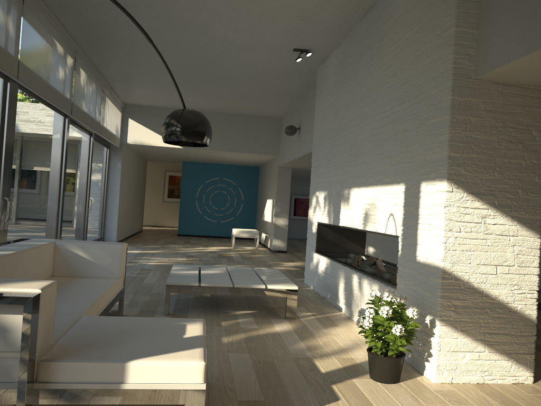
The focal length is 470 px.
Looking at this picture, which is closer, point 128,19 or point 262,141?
point 128,19

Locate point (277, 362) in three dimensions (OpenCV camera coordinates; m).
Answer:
(0.04, 1.12, 3.17)

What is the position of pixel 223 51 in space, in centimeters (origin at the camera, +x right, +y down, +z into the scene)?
(-62, -192, 620)

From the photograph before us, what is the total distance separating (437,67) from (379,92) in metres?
1.07

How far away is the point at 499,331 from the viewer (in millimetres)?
3027

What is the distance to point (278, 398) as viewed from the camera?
101 inches

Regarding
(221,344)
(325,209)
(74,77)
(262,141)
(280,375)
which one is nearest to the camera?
(280,375)

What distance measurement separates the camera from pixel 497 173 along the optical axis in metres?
3.03

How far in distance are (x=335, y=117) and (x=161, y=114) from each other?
5683 mm

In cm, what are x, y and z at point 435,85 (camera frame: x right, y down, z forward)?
(113, -76, 320)

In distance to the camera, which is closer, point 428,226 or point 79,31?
point 428,226

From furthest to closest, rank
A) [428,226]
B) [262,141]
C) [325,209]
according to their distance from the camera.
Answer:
[262,141] > [325,209] > [428,226]

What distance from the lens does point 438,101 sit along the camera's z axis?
3142 millimetres

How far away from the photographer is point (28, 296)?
1.81m

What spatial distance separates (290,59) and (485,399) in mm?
4833

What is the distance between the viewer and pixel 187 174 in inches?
541

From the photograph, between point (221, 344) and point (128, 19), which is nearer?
point (221, 344)

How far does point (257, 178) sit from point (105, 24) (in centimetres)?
881

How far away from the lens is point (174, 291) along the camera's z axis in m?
4.25

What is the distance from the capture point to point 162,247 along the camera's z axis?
10.3m

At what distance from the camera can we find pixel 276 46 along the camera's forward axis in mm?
5889

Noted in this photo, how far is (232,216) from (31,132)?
9023mm

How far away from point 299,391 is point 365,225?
201 cm
